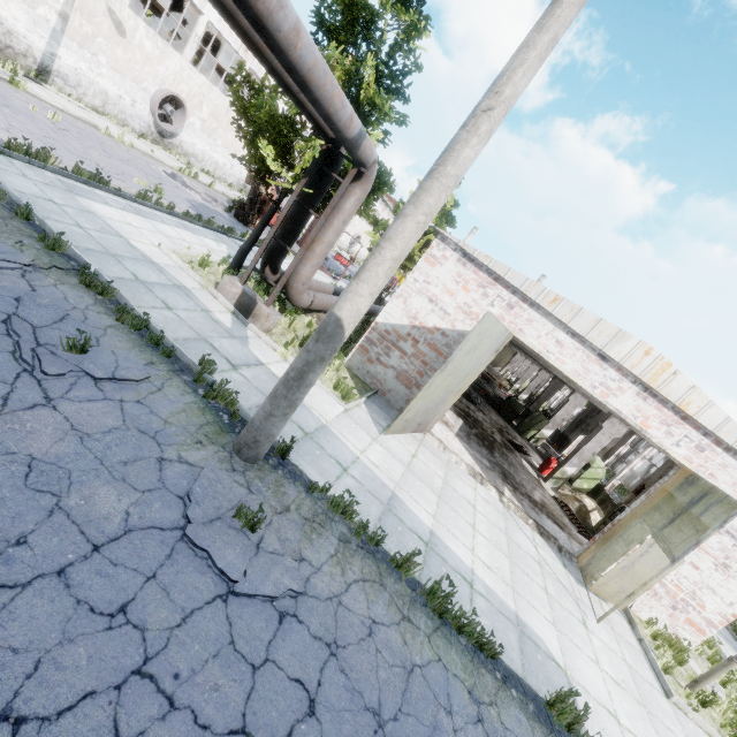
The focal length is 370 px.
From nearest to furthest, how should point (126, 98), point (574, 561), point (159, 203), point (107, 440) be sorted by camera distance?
point (107, 440) < point (574, 561) < point (159, 203) < point (126, 98)

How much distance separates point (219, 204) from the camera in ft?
71.9

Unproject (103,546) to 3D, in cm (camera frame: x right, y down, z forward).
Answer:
(-243, 163, 338)

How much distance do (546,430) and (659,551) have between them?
12738 millimetres

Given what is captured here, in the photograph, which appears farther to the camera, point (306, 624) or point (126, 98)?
point (126, 98)

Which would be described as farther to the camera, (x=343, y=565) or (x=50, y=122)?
(x=50, y=122)

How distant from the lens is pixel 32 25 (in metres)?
16.6

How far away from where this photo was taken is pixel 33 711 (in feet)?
7.77

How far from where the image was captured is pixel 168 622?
322 cm

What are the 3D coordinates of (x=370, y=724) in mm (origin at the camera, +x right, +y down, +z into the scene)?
(17, 3459, 3576)

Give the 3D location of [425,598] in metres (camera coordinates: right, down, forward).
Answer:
(0.85, 3.44, 5.51)

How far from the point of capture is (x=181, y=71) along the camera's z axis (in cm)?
2264

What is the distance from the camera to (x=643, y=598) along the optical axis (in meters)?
10.3

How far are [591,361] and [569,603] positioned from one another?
19.6 feet

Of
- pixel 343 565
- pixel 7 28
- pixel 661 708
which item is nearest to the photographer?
pixel 343 565

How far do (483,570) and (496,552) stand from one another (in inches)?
45.8

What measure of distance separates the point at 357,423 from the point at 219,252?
890cm

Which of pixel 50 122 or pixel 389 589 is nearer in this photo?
pixel 389 589

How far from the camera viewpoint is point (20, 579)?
284 centimetres

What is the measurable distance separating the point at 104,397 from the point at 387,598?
15.1 ft

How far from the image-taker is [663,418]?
9680mm

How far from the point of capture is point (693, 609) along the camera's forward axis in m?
9.94

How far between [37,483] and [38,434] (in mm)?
635
